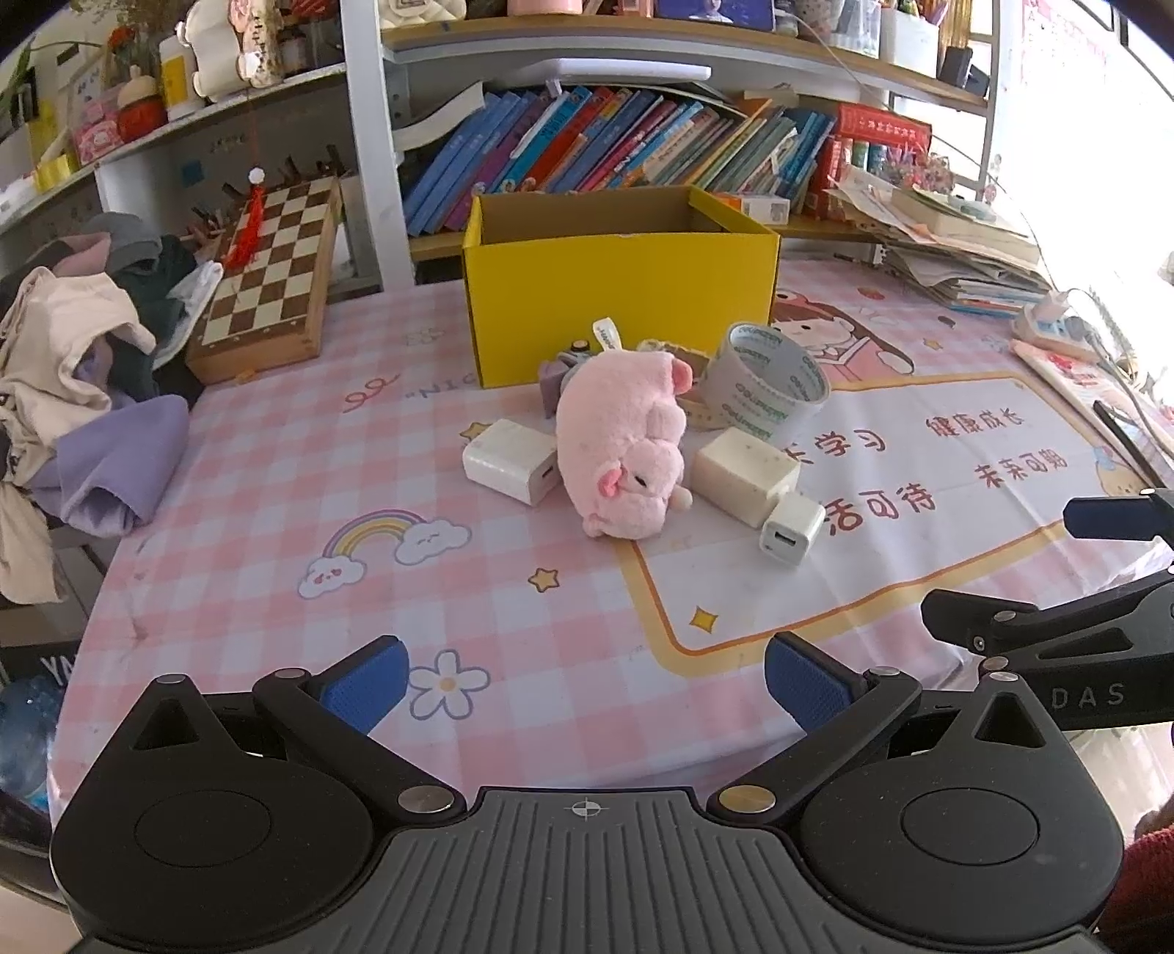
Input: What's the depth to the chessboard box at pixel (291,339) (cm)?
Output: I'd estimate 45.3 cm.
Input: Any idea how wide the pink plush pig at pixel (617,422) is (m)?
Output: 0.065 m or so.
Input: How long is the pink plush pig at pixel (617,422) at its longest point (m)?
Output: 0.104 m.
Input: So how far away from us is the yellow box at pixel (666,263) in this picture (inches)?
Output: It's about 14.5 in away.
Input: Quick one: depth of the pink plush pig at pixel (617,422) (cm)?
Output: I'd say 28.0 cm.
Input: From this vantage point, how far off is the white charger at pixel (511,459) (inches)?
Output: Its depth is about 12.4 in.
